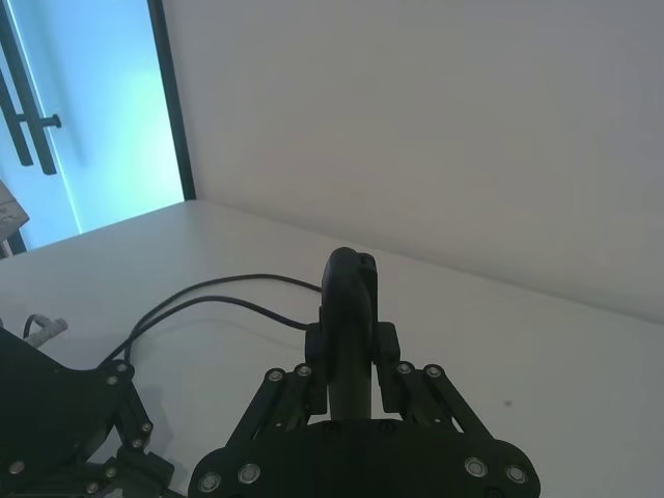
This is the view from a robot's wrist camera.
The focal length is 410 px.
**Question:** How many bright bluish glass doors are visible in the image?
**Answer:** There is one bright bluish glass door visible.

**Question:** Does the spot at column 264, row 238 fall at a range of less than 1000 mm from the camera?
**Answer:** yes

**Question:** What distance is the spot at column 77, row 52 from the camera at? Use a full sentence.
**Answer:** Along the camera's viewing axis, the spot at column 77, row 52 is 976 mm out.

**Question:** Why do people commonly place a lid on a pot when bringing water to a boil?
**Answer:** A lid traps heat and steam, so the water boils sooner.

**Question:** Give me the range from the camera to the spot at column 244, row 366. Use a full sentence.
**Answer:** The scene depth at the spot at column 244, row 366 is 378 mm.

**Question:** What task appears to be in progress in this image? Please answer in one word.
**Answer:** Grasping

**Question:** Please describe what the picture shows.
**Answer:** A dark robotic gripper holds a dark, rounded object above a pale surface, with black cables nearby, part of another dark mechanical device at the lower left, a plain pale wall behind, and a bright bluish glass door at the upper left.

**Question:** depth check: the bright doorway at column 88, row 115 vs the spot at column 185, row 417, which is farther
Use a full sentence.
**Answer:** Of the bright doorway at column 88, row 115 and the spot at column 185, row 417, the camera is farther from the bright doorway at column 88, row 115.

